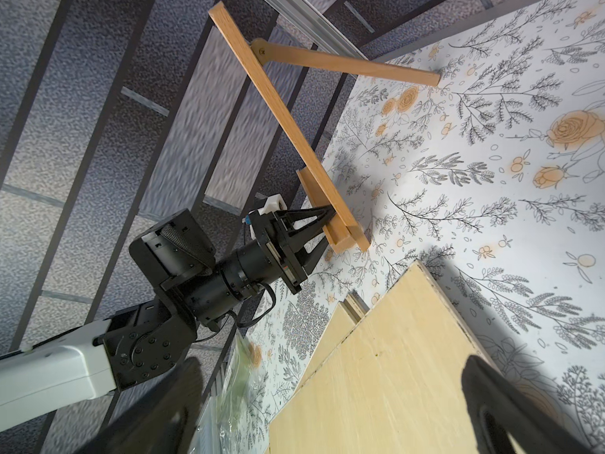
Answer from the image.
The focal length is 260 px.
The left/right gap between the gripper fingers and the easel measures eighteen millimetres right.
The approach-axis offset between the TCP and the easel is two hundred thirty-one millimetres.
